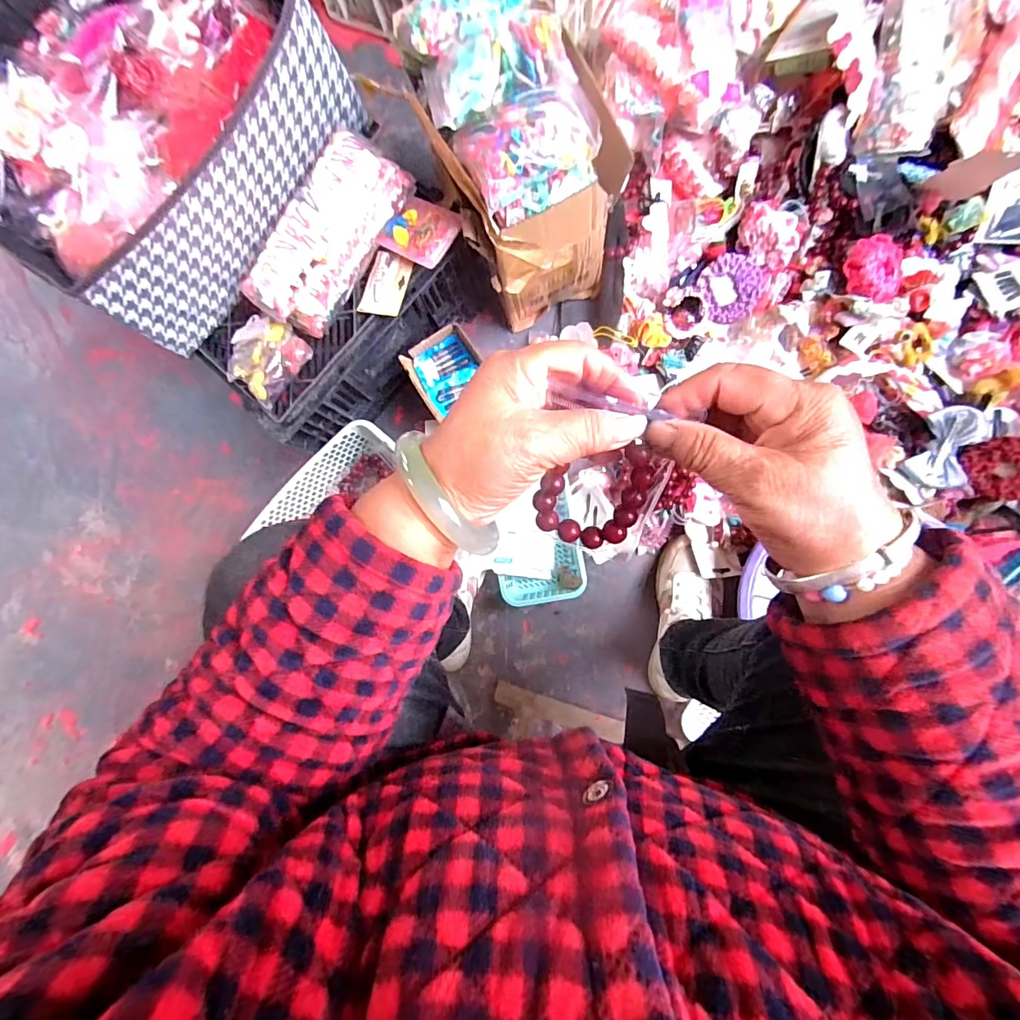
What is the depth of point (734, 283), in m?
0.712
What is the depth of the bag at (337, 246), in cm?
57.5
